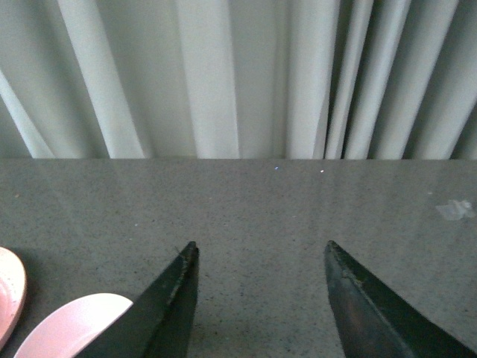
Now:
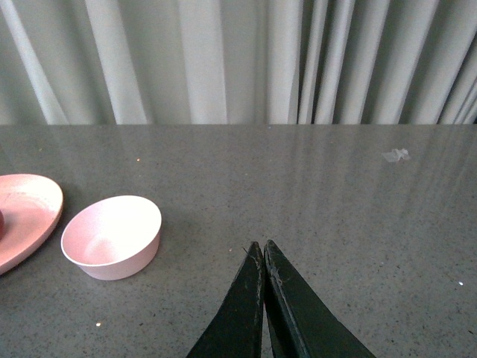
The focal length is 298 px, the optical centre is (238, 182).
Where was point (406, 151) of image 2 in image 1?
[469, 204]
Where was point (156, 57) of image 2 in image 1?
[153, 83]
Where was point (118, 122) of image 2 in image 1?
[111, 156]
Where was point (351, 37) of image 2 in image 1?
[397, 58]
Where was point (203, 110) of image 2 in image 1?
[210, 144]
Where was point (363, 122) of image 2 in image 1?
[406, 157]
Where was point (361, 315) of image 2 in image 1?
out of view
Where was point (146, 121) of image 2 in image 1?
[143, 156]
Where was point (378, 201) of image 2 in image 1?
[443, 289]
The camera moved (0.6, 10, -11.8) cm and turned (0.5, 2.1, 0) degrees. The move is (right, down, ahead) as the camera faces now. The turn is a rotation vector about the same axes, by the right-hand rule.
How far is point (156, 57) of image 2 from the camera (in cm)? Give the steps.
Match in image 1: (153, 83)
Lens distortion: small
Without the rotation = (153, 83) rotated by (-0.5, -2.1, 0) degrees = (141, 85)
Shift in y = 85 − 57 = 28 px
Pixels from centre = 85 − 182 = -97 px
Depth = (focal length × move down − pixels from centre × move ahead) ÷ shift = (298 × 10 − (-97) × (-11.8)) ÷ 28 = (2980 − 1144.6) ÷ 28 = 1835.4 ÷ 28 = 65.5 cm
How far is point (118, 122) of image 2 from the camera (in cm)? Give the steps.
Match in image 1: (111, 156)
Lens distortion: small
Without the rotation = (111, 156) rotated by (-0.5, -2.1, 0) degrees = (98, 158)
Shift in y = 158 − 122 = 36 px
Pixels from centre = 158 − 182 = -24 px
Depth = (focal length × move down − pixels from centre × move ahead) ÷ shift = (298 × 10 − (-24) × (-11.8)) ÷ 36 = (2980 − 283.2) ÷ 36 = 2696.8 ÷ 36 = 74.9 cm
